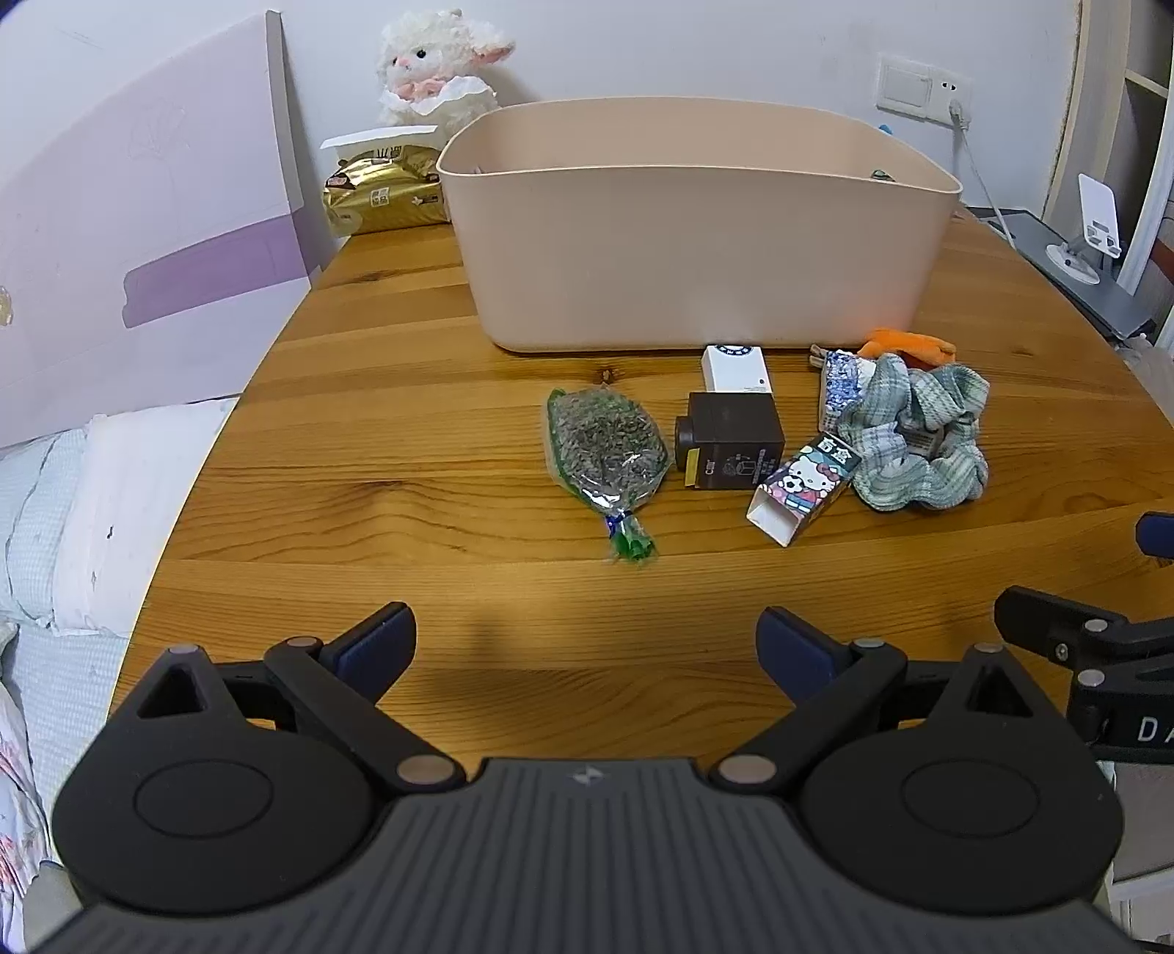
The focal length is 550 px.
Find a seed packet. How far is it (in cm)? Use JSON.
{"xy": [605, 448], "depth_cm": 23.6}
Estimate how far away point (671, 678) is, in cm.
19.1
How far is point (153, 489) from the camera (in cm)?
64.1
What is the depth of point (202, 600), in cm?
22.0
